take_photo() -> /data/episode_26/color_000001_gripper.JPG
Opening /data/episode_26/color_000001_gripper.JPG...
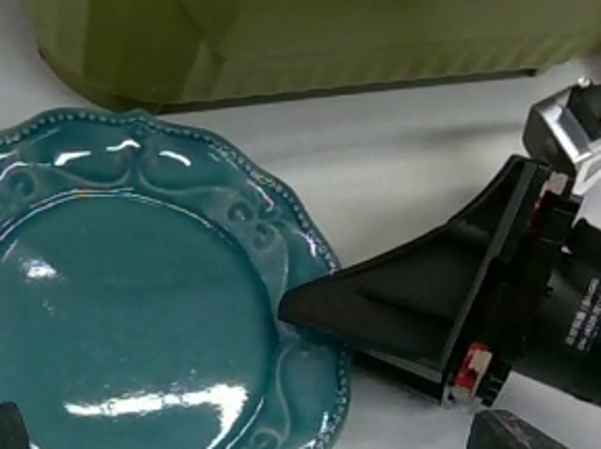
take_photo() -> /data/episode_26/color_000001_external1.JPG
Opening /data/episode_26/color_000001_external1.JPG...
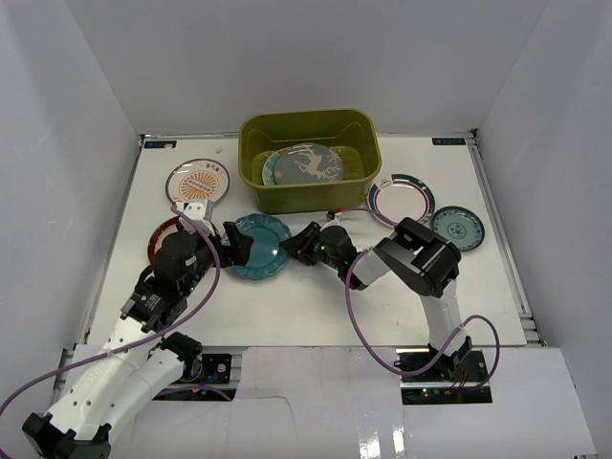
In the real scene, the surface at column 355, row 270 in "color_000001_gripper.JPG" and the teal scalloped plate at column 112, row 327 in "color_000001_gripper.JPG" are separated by 11 centimetres, point to point.
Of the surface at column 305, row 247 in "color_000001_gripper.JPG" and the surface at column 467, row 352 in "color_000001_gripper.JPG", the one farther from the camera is the surface at column 305, row 247 in "color_000001_gripper.JPG".
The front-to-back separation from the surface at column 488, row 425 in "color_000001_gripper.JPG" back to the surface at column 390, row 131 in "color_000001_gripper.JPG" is 32 centimetres.
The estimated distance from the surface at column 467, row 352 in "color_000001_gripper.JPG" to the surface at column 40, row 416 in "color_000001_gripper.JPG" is 18 centimetres.
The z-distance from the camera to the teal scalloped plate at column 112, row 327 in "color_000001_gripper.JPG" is 35 centimetres.
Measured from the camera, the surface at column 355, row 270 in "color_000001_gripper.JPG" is 35 centimetres away.
